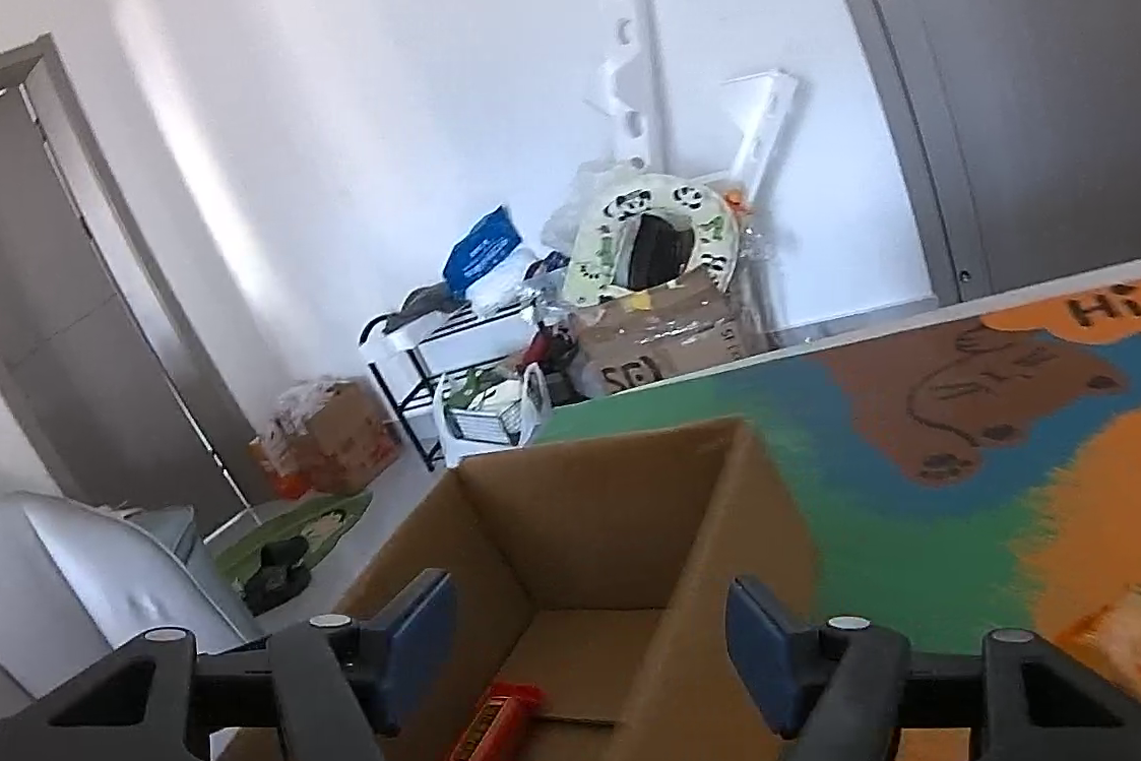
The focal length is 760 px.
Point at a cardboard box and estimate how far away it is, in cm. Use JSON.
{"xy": [686, 325], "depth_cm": 174.8}
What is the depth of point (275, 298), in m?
2.519
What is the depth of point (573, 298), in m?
1.777
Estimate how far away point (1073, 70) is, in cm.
143.4
